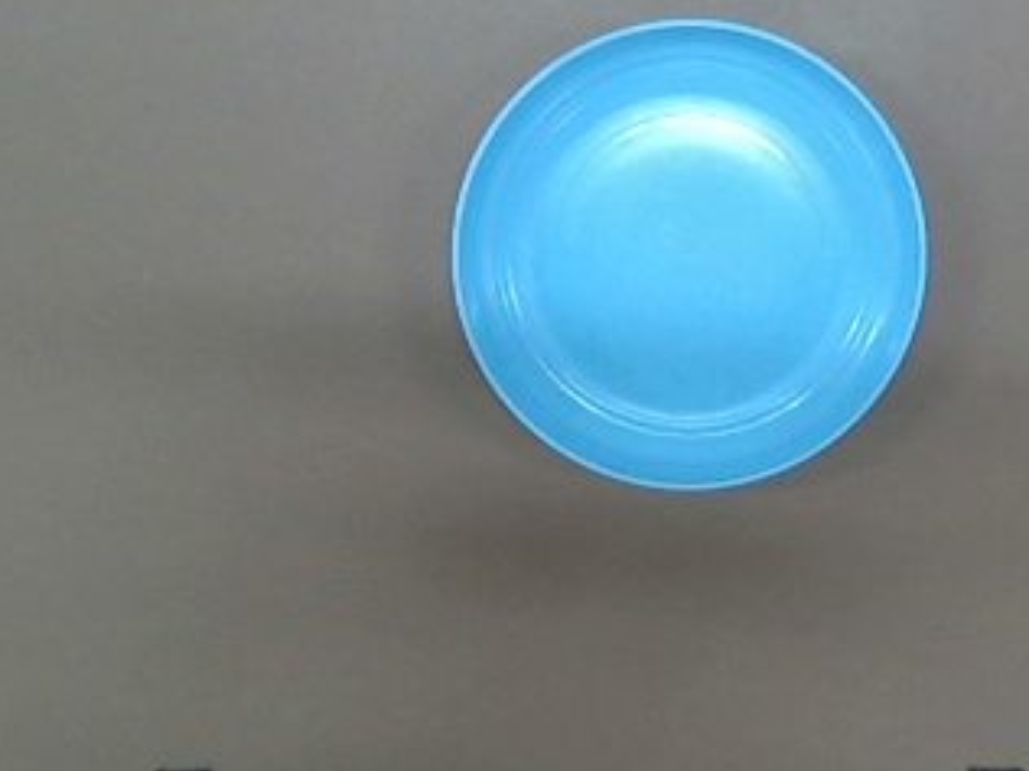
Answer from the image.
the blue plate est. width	196mm
